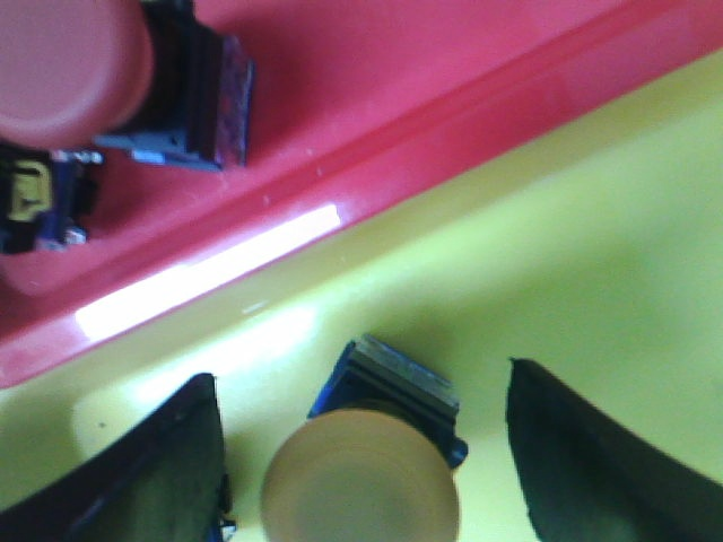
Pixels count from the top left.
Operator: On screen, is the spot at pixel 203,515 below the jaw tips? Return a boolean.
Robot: true
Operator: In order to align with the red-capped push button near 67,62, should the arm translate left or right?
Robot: left
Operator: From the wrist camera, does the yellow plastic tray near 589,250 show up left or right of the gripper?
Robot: right
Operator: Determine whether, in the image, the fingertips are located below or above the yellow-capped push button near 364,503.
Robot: above
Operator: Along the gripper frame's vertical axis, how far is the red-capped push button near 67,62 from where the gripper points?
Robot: up by 6.8 cm
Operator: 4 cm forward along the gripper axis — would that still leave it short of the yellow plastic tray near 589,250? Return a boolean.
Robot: true
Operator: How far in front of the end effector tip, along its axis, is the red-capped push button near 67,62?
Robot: 0.6 cm
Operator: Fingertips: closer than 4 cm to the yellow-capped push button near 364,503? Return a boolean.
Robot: true
